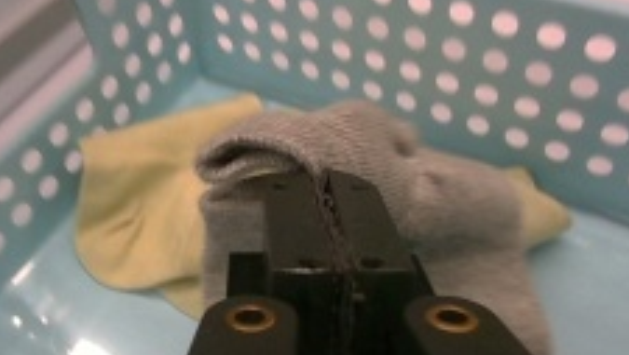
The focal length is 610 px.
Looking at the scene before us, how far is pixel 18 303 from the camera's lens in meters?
0.22

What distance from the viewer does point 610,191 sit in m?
0.23

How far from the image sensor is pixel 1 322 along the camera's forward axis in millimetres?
215

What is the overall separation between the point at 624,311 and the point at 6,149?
223 millimetres

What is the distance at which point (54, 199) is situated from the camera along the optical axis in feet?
0.77

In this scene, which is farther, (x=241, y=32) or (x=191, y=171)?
(x=241, y=32)

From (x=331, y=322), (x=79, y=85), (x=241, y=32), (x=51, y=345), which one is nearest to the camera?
(x=331, y=322)

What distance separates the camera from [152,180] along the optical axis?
235 millimetres

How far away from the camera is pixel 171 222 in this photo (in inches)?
9.01

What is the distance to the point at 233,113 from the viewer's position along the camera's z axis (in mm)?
253

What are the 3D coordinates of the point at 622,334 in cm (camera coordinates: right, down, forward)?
(10.1, 5.2, 20.9)

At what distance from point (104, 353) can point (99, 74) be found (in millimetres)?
108

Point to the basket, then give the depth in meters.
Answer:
(512,26), 0.207 meters

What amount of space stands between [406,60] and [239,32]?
80 millimetres

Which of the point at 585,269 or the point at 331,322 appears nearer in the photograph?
the point at 331,322

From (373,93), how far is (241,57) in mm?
67

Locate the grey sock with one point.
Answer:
(434,183)

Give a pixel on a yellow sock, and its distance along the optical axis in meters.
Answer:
[141,194], 0.234 meters

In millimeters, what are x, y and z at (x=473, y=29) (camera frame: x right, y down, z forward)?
(54, -51, 214)

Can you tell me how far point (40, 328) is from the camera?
0.21m
